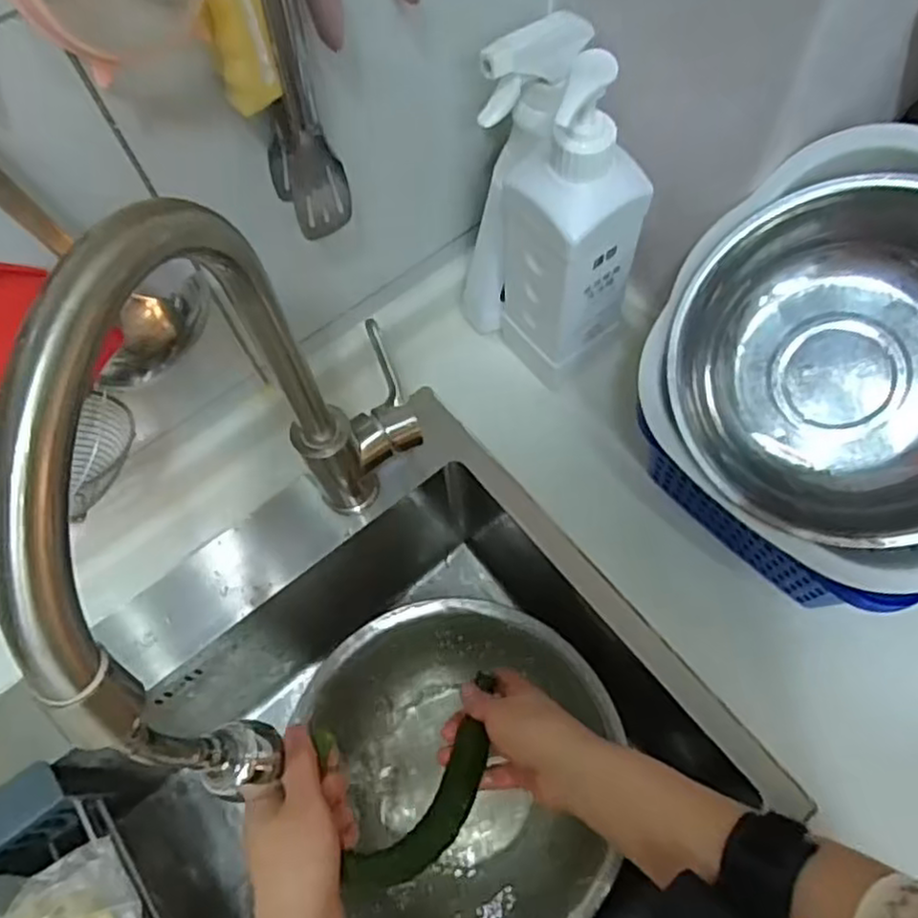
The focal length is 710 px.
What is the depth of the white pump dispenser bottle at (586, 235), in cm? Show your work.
Edges: (613, 55), (528, 367)
Physical size ≈ 23.2 cm
Size in pixels = √((613 − 528)² + (367 − 55)²) = 323 px
Distance from the camera = focal length × physical size / size in pixels = 710 × 23.2 / 323 = 51.0 cm
